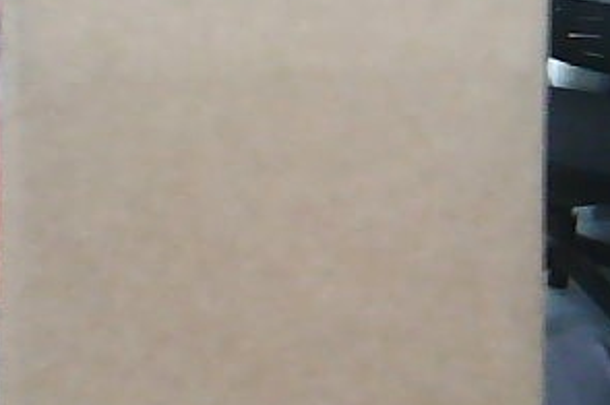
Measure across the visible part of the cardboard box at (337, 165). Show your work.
Actual span ≈ 4.4 cm
Endpoints: (5, 165), (540, 165)
Span in pixels = 540 - 5 = 535 px
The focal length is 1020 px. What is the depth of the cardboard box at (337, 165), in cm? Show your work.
Distance from the camera = focal length × actual span / span in pixels = 1020 × 4.4 / 535 = 8.4 cm
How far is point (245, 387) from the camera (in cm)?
8.4
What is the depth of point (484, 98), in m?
0.08
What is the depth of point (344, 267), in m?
0.08
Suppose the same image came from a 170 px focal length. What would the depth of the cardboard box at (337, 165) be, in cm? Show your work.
Distance from the camera = focal length × actual span / span in pixels = 170 × 4.4 / 535 = 1.4 cm
